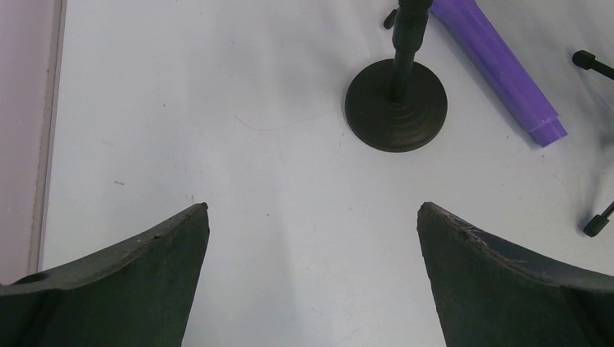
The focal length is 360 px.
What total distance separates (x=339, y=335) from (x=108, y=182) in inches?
11.95

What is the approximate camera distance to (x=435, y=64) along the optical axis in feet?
1.30

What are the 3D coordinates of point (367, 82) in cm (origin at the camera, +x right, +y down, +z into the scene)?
(6.6, -9.9, 38.3)

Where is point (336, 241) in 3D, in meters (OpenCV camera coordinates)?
(0.029, 0.067, 0.353)

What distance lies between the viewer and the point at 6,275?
41.2 cm

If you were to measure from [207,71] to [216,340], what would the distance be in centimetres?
30.4

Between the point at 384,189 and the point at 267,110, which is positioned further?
the point at 267,110

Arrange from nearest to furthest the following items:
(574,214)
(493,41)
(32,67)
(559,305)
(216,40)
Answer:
(559,305) → (574,214) → (493,41) → (216,40) → (32,67)

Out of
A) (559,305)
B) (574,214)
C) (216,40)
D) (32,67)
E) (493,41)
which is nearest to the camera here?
(559,305)

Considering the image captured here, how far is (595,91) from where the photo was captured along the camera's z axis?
0.36 meters

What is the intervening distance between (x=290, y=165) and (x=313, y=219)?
65 mm

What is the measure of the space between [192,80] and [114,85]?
10.4 centimetres

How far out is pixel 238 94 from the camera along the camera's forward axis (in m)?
0.42

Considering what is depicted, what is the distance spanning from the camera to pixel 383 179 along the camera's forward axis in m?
0.36

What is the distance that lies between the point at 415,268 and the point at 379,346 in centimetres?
7.7

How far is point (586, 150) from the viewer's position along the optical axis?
34.5cm

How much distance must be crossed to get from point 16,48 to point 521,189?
25.72 inches

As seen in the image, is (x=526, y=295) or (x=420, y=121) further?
(x=420, y=121)

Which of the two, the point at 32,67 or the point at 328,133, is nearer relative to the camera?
the point at 328,133

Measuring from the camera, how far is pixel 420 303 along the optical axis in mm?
326

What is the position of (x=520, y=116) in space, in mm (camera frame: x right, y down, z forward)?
(217, -58, 350)

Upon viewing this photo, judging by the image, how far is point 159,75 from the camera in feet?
1.47

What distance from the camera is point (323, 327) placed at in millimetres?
331
